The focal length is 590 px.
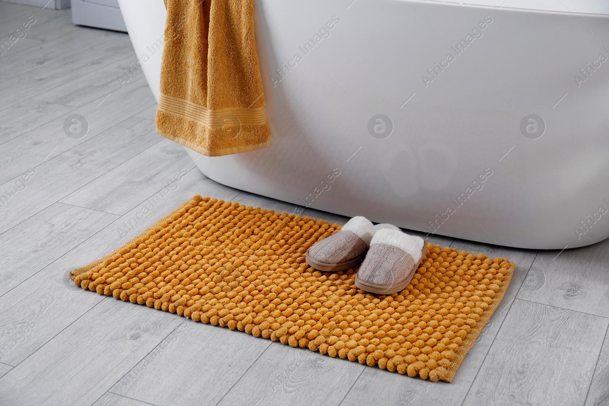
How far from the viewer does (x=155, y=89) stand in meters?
1.70

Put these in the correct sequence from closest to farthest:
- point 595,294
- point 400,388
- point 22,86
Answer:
1. point 400,388
2. point 595,294
3. point 22,86

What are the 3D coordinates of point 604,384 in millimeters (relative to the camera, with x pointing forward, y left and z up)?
(1062, -537, -325)

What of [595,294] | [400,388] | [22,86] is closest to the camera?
[400,388]

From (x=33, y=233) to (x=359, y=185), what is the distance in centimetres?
84

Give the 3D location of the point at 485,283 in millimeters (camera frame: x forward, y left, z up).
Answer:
(1332, -407, -181)

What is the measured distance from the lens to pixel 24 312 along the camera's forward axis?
124 centimetres

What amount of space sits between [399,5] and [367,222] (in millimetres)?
508

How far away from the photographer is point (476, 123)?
1292 millimetres

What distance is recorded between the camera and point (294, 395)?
1.04 meters

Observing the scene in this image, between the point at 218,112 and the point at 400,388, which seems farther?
the point at 218,112

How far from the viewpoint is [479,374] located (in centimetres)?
109

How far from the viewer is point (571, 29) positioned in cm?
115

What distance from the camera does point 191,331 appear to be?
3.93 ft

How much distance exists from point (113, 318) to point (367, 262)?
553 mm

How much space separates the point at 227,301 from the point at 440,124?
2.00 feet

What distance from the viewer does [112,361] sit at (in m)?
1.11

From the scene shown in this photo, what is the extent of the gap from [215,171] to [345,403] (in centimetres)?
92

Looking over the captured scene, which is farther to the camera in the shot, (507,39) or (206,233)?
(206,233)

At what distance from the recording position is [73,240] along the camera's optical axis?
1491 mm

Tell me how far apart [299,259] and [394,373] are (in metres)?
0.42

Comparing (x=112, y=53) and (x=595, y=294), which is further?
(x=112, y=53)

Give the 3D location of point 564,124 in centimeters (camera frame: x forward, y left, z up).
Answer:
(126, -55, 17)
